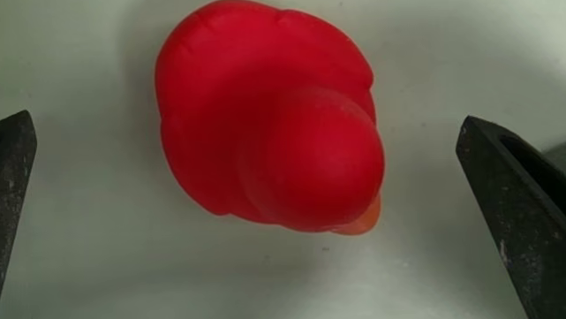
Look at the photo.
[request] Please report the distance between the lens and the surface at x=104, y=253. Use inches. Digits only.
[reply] 5.4
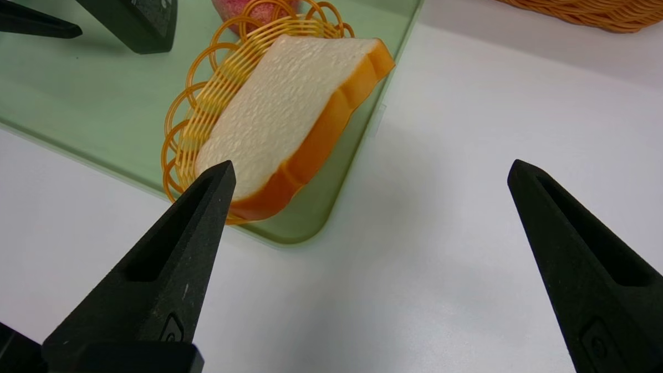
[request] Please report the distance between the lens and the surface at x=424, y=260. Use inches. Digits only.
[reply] 10.4
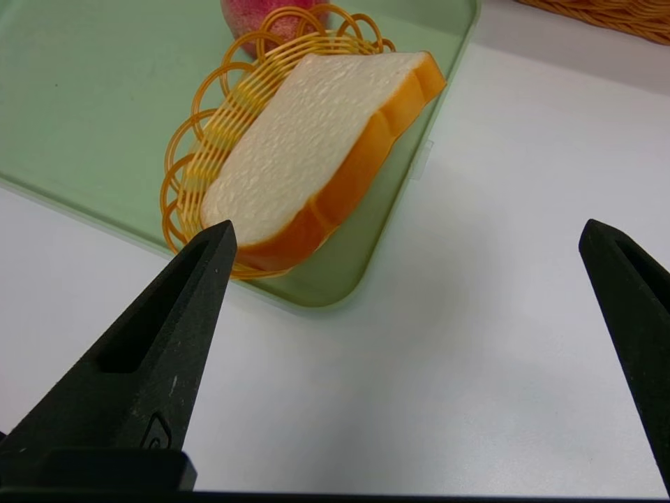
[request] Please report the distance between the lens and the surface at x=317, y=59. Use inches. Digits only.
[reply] 11.0
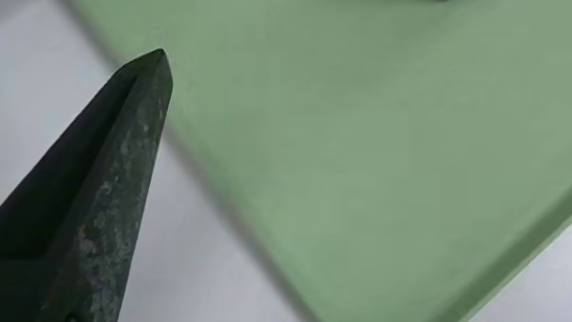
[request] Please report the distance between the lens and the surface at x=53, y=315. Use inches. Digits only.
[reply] 3.0
